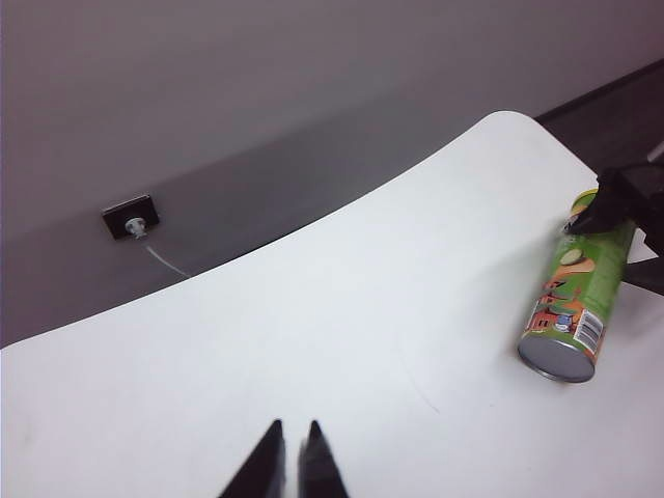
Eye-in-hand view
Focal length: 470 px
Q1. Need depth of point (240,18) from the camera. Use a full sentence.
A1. Point (240,18) has a depth from the camera of 674 millimetres.

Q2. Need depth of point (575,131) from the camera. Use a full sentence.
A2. Point (575,131) has a depth from the camera of 1633 millimetres.

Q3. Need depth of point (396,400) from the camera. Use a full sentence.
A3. Point (396,400) has a depth from the camera of 436 millimetres.

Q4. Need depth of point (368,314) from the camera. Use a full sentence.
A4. Point (368,314) has a depth from the camera of 479 millimetres.

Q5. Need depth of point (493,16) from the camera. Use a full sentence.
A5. Point (493,16) has a depth from the camera of 1005 millimetres.

